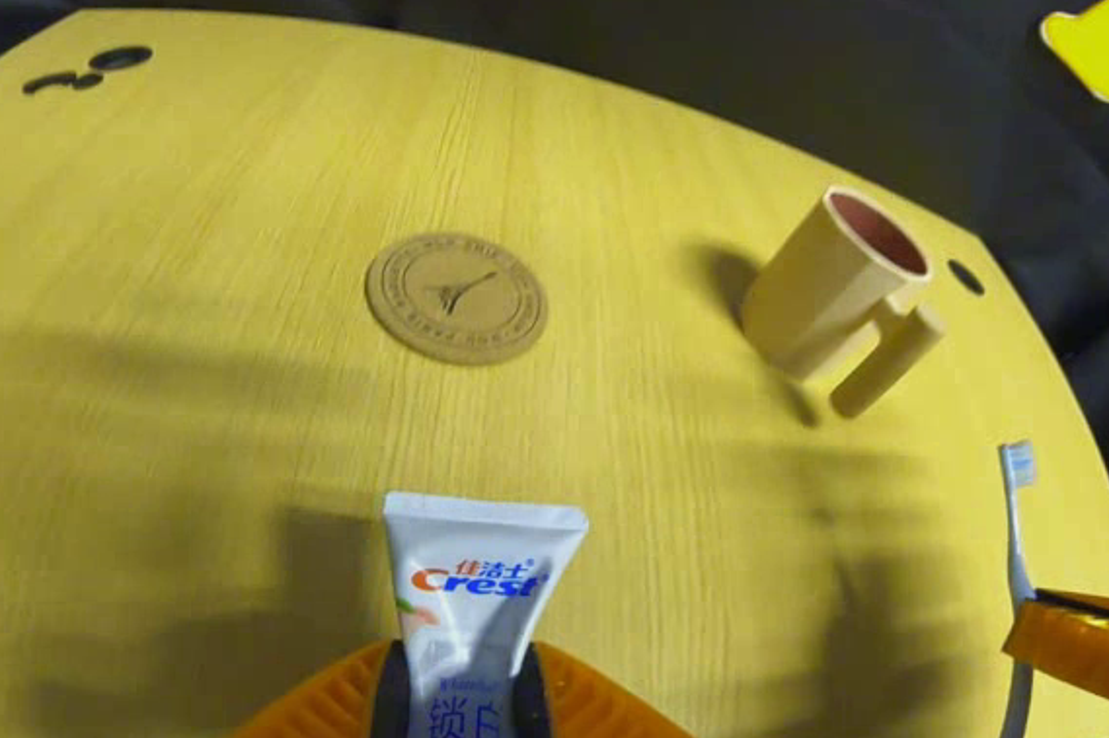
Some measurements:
The estimated distance from the white toothpaste tube at (472, 602) to the wooden desktop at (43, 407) is 19.5 centimeters.
Measured across, the round brown coaster comes to 9.0 centimeters.
Relative to the camera, the round brown coaster sits at a depth of 30.3 centimeters.
Between the cup and the wooden desktop, the lens is nearest to the wooden desktop.
The segment joining the cup at (842, 291) and the round brown coaster at (457, 296) has a length of 19.9 centimeters.
